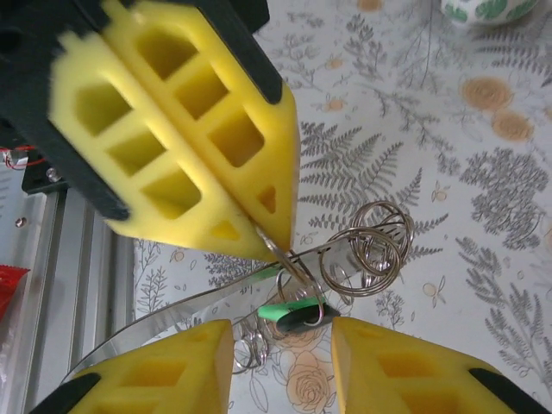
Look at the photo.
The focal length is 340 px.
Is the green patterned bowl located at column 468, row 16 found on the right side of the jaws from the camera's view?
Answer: Yes
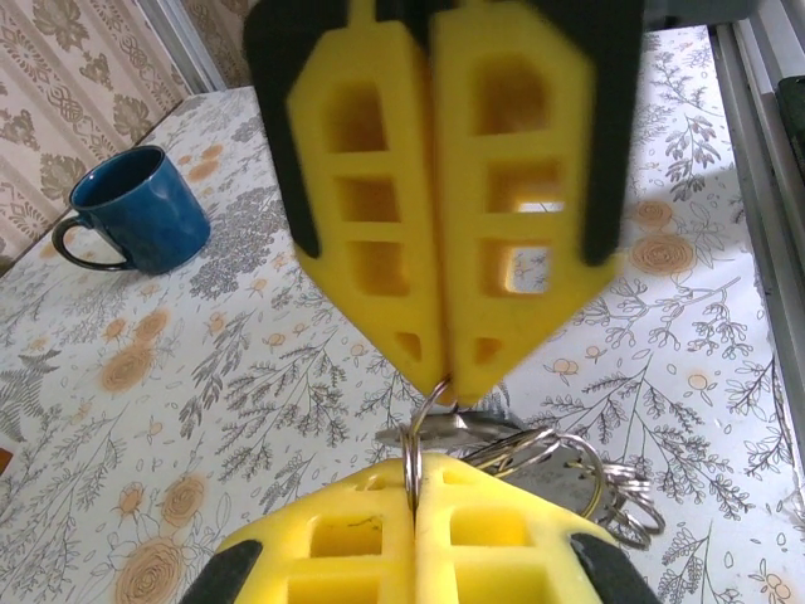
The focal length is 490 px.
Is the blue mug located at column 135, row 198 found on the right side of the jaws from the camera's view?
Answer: No
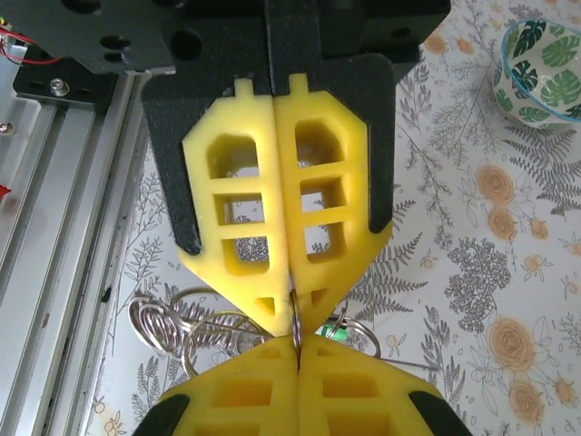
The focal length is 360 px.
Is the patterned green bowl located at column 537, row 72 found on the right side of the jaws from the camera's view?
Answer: Yes
